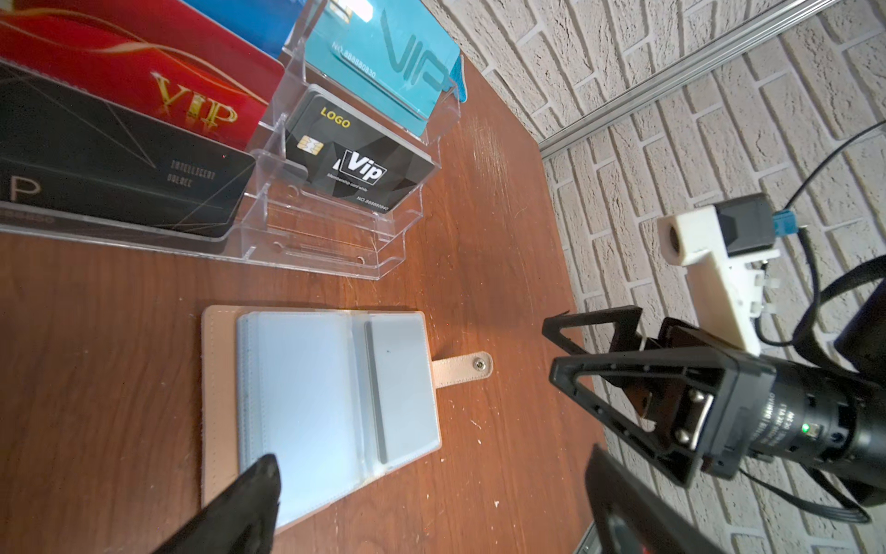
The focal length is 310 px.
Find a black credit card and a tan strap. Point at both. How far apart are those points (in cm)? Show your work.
Black credit card: at (367, 168), depth ≈ 19.0 cm
Tan strap: at (465, 368), depth ≈ 27.5 cm
Offset across the image ≈ 15.1 cm
Depth offset = 27.5 - 19.0 = 8.5 cm
Total distance = sqrt(offset across the image^2 + depth offset^2) = sqrt(15.1^2 + 8.5^2) = 17.3 cm
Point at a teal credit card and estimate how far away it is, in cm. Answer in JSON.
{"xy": [380, 45], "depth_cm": 16.9}
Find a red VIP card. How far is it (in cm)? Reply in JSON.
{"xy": [146, 54], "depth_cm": 11.3}
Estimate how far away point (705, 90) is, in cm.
61.7
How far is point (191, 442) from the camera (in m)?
0.139
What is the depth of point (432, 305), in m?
0.298
